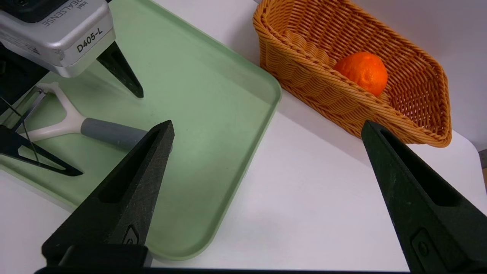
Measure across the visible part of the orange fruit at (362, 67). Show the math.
Physical span: about 6.4 cm
Edges: (346, 57), (386, 82)
Span in pixels = sqrt((386 - 346)^2 + (82 - 57)^2) = 47 px
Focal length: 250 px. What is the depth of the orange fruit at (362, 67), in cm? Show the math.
Depth = focal length * physical span / span in pixels = 250 * 6.4 / 47 = 34.0 cm
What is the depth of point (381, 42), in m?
0.399
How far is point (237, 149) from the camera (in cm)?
29.5
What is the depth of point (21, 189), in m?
0.207
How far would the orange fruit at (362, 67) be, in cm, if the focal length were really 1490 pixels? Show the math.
Depth = focal length * physical span / span in pixels = 1490 * 6.4 / 47 = 202.9 cm
